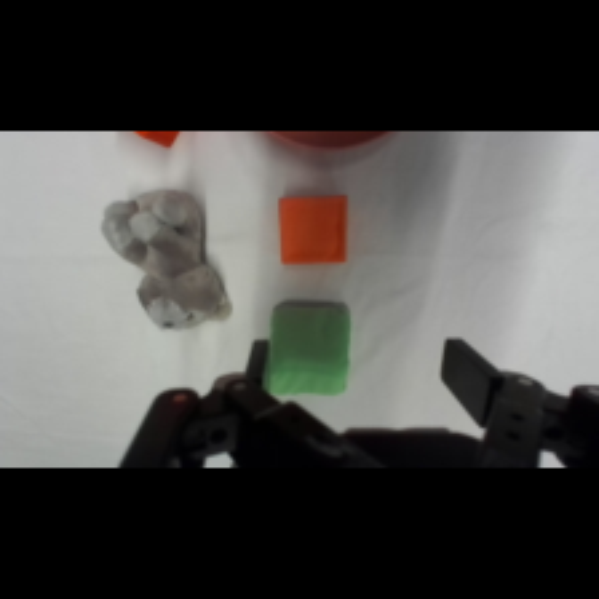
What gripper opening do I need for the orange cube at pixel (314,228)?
5.6cm
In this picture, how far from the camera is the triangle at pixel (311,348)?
31.4cm
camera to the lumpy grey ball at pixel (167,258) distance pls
28.1cm
